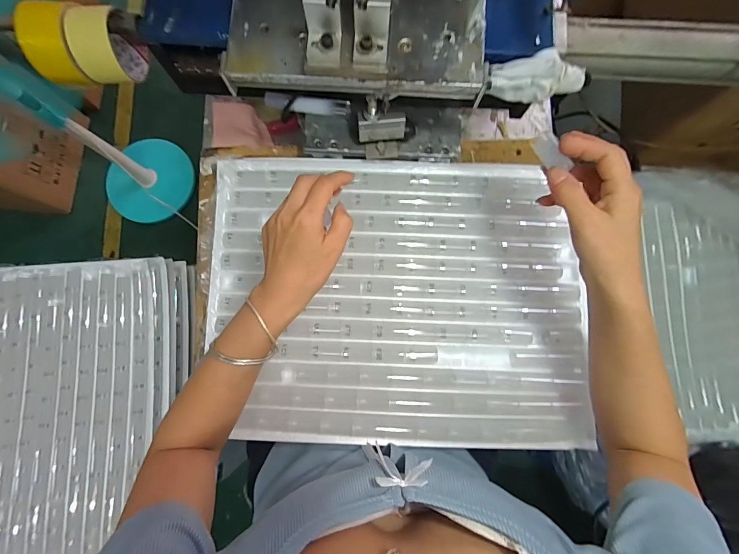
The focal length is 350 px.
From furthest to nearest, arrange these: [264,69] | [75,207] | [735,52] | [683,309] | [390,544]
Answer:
[75,207], [683,309], [735,52], [264,69], [390,544]

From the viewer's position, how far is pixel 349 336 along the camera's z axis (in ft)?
1.373

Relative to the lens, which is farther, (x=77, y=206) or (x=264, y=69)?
(x=77, y=206)

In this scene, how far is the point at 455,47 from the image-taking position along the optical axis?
344 mm

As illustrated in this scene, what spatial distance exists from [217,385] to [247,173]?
263 mm

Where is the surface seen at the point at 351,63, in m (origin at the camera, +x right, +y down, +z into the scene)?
(-0.017, -0.198, 0.327)

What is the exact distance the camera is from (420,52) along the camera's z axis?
0.343 meters

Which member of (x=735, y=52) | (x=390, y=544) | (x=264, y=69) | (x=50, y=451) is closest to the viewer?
(x=390, y=544)

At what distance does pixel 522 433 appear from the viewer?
1.342 feet

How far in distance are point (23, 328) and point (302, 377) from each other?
0.477 meters

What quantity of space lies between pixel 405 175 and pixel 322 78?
0.153 m

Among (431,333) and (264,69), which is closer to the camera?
(264,69)

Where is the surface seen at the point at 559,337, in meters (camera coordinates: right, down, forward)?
(0.226, 0.072, 0.424)

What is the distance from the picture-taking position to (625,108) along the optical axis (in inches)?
32.16

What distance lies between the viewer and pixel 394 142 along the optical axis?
44.1 centimetres

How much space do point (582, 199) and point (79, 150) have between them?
4.585 ft

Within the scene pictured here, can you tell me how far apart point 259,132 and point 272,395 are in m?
0.391

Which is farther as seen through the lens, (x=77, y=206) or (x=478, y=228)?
(x=77, y=206)

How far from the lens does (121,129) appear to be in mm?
1143

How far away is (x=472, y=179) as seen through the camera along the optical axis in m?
0.445

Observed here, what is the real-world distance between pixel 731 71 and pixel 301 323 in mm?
574

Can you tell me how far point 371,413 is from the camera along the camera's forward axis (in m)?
0.411

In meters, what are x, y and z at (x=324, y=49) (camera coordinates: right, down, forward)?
(-0.042, -0.207, 0.320)
